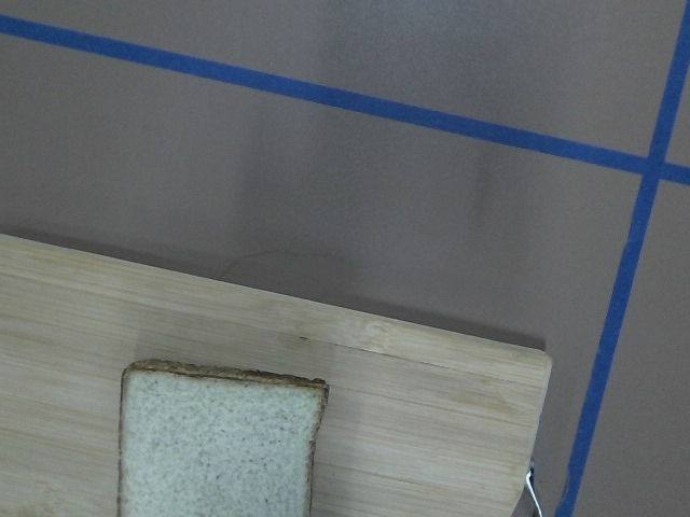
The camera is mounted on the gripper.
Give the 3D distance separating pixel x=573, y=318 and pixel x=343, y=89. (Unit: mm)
186 millimetres

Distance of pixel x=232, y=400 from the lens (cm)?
26.4 centimetres

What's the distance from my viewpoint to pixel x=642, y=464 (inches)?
11.5 inches

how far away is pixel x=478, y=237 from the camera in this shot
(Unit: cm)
28.7 centimetres

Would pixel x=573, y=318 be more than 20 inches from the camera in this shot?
no

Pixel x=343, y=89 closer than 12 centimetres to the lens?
no

